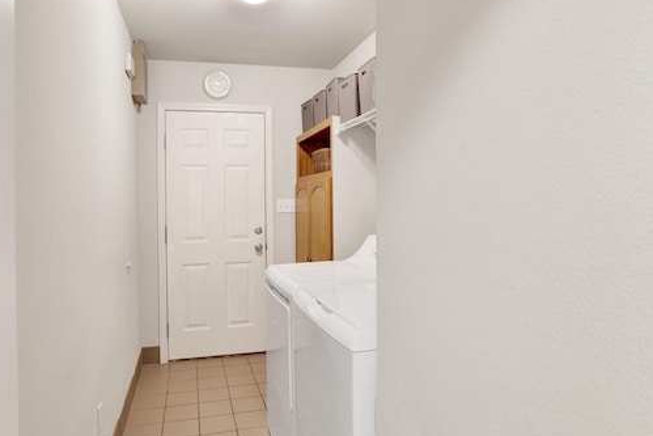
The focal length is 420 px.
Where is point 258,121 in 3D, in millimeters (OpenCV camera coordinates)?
(-579, -822, 3524)

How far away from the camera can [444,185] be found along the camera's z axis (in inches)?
34.2

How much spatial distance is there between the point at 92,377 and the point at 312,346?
3.07 ft

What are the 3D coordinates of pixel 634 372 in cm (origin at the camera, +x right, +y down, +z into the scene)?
(35, 18, 52)

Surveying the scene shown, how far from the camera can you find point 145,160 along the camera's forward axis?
3290 mm

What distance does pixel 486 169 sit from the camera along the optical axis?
0.75 m

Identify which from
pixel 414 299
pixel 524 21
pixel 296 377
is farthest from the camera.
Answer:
pixel 296 377

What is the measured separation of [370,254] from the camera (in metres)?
2.40

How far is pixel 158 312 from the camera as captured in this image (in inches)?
132

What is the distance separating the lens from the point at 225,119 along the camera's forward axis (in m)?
3.45

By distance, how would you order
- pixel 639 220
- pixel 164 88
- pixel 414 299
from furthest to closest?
pixel 164 88 → pixel 414 299 → pixel 639 220

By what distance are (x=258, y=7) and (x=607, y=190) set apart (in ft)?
7.86

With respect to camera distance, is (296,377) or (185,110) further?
(185,110)

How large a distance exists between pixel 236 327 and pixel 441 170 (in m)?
3.00

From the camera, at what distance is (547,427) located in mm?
639

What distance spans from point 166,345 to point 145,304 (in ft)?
1.20

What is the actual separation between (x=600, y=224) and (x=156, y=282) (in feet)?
10.9

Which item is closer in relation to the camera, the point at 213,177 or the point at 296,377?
the point at 296,377

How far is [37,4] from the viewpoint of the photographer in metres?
1.10

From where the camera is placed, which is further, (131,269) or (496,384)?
(131,269)

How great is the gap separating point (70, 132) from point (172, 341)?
7.81 ft

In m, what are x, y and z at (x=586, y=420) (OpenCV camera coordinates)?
(0.33, 0.26, 0.58)

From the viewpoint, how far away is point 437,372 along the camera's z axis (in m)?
0.90
